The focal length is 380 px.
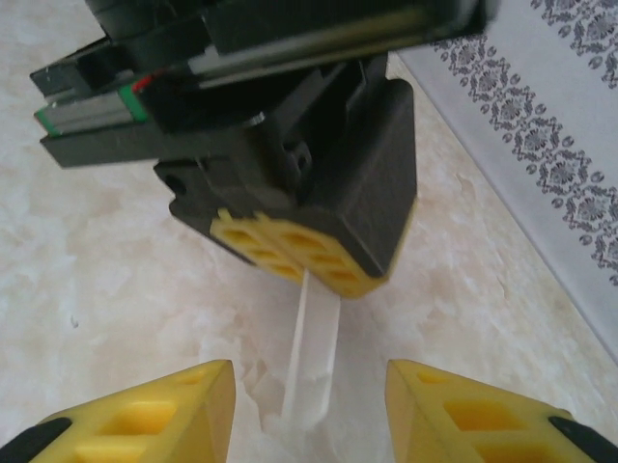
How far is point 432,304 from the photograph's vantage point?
1.209 ft

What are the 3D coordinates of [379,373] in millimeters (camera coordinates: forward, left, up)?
(302, -56, -110)

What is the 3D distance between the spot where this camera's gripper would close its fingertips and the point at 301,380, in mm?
24

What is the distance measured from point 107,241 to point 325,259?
21.8cm

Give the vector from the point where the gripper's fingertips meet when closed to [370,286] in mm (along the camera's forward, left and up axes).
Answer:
(17, -17, 20)

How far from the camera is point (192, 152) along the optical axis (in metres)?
0.07

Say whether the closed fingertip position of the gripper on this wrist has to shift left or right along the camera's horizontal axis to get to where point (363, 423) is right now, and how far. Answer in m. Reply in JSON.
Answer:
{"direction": "right", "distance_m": 0.039}

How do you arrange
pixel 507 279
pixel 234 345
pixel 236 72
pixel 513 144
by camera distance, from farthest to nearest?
pixel 513 144 > pixel 507 279 > pixel 234 345 > pixel 236 72

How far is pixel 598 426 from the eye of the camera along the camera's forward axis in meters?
0.38

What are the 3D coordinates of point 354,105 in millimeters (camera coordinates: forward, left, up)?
(89, -11, 31)

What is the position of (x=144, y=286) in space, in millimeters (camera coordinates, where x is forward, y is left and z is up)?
(257, 112, -35)

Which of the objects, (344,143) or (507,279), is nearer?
(344,143)

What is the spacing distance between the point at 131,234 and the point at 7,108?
0.14 meters

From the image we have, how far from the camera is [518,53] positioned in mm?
534

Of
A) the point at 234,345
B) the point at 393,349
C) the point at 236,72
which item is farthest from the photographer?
the point at 393,349

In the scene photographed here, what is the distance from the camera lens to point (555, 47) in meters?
0.50

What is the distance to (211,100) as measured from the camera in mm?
75

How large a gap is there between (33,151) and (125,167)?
6.1cm

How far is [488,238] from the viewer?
1.549 feet

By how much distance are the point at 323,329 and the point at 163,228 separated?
0.20 metres

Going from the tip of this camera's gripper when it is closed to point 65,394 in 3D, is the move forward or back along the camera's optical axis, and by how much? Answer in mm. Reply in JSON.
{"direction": "forward", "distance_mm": 114}

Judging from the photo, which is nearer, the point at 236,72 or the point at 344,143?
the point at 236,72

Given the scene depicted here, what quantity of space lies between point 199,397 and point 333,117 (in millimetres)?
66

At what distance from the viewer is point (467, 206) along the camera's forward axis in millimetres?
489

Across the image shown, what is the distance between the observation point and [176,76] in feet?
0.23

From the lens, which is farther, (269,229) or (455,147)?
(455,147)

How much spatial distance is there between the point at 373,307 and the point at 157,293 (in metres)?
0.18
